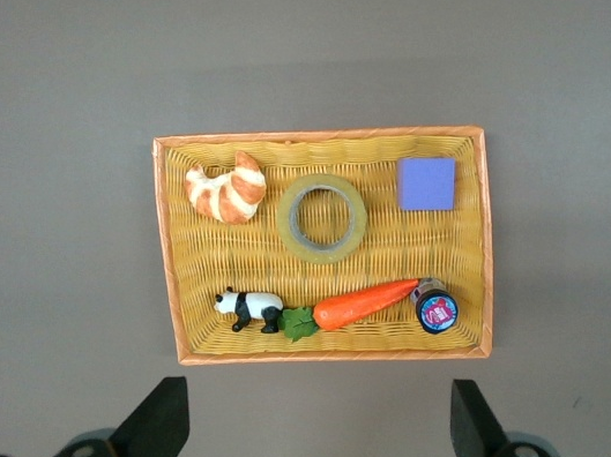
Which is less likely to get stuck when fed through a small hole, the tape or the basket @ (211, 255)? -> The tape
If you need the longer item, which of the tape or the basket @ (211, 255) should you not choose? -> The tape
